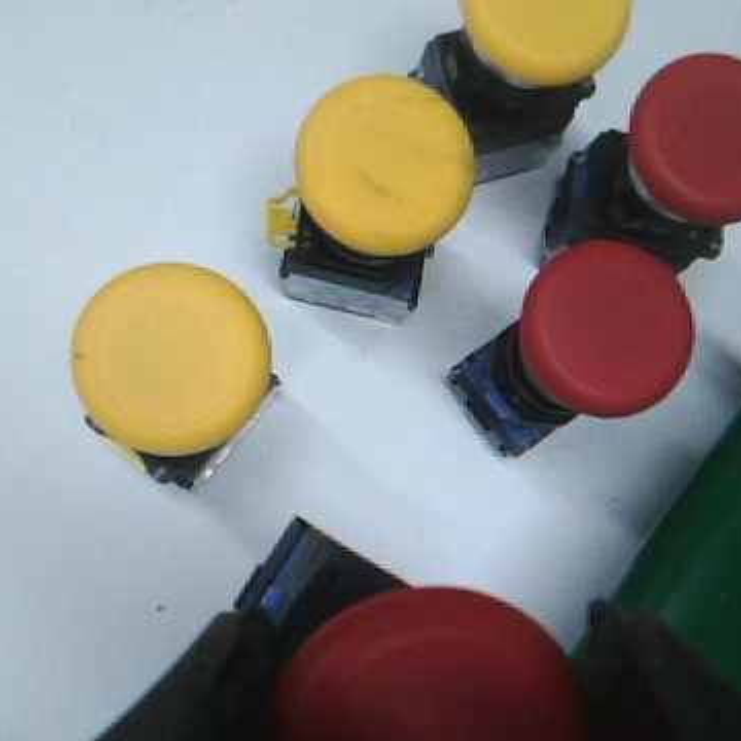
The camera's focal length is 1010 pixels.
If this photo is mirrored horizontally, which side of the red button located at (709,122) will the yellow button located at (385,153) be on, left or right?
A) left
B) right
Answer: B
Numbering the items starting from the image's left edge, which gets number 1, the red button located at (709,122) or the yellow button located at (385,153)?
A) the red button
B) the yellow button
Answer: B
